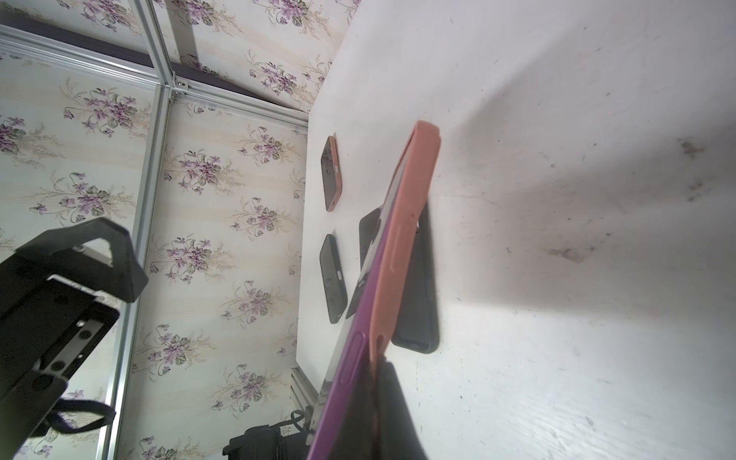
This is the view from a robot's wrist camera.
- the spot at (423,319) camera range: 9.4 inches.
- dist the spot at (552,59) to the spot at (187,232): 32.2 inches.
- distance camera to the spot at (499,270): 7.2 inches.
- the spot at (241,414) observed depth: 27.1 inches.
